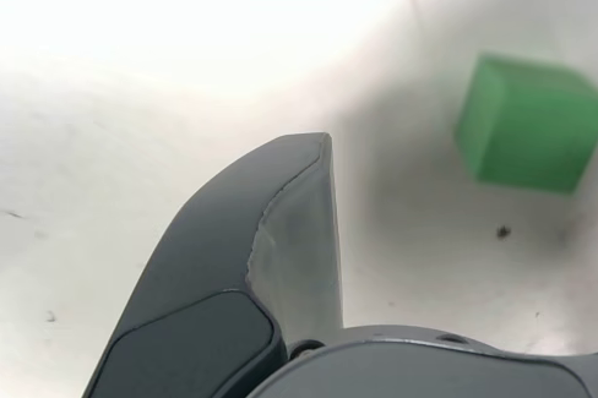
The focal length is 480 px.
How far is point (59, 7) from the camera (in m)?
0.19
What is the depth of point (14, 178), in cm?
23.5
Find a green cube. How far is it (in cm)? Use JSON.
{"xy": [533, 121], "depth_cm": 17.3}
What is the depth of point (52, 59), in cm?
20.3
